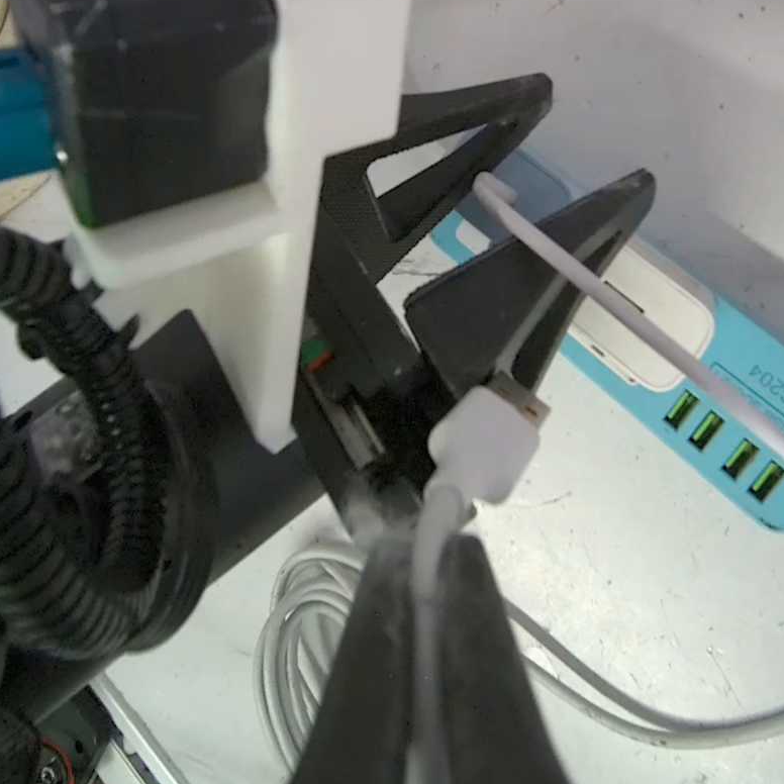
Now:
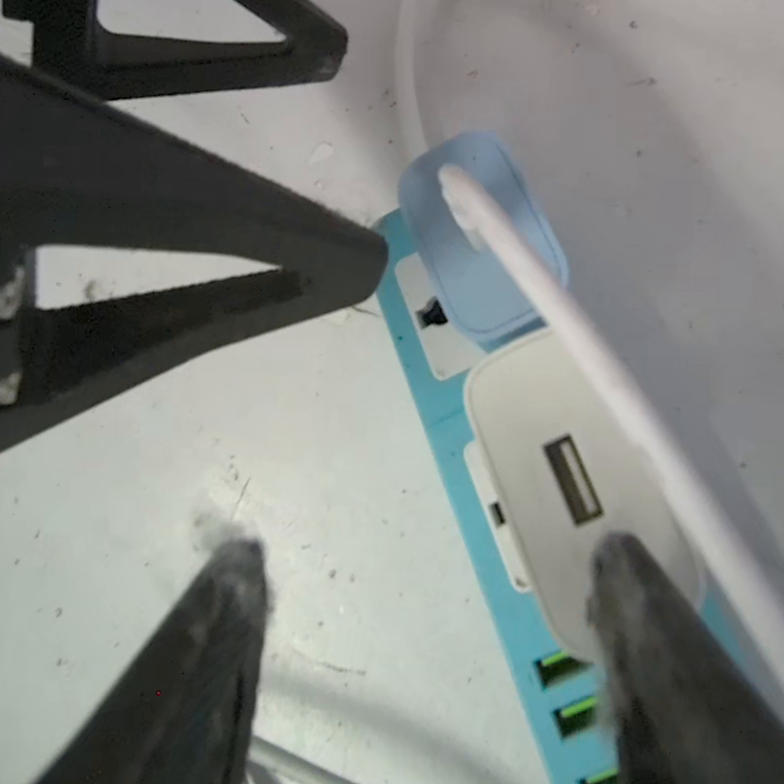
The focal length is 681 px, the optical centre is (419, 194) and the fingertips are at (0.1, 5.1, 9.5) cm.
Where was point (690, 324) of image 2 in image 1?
[666, 155]
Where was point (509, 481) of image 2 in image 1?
[591, 330]
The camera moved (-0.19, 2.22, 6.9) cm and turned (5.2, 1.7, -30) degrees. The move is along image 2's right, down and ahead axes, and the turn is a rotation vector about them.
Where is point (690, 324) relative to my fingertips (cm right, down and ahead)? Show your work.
In image 1: (666, 155)
Lens distortion: small
With the camera's turn undone = (666, 155) rotated by (-5.2, -1.7, 30) degrees = (617, 337)
Shift in x = 617 − 690 = -73 px
Pixels from centre = 617 − 419 = 198 px
Depth = (focal length × move right − pixels from centre × move ahead) ÷ shift = (681 × (-0.19) − 198 × 6.9) ÷ (-73) = (-129.39 − 1366.2) ÷ (-73) = -1495.59 ÷ (-73) = 20.5 cm
Right of the camera ≈ 8.2 cm
Down from the camera ≈ 3.7 cm
Offset = (right, down, depth) − fingertips = (8.2, 3.7, 20.5) − (0.1, 5.1, 9.5) = (8.1, -1.4, 11.0) cm
Between the fingers? no
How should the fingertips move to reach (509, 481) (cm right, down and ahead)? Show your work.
In image 1: (591, 330)
Lens distortion: small, but non-square pixels can throw off triangulation
Estimated depth ≈ 12.8 cm
Right of the camera ≈ 1.7 cm
Down from the camera ≈ 5.0 cm
Offset = (right, down, depth) − fingertips = (1.7, 5.0, 12.8) − (0.1, 5.1, 9.5) = (1.6, -0.1, 3.3) cm
Between the fingers? no
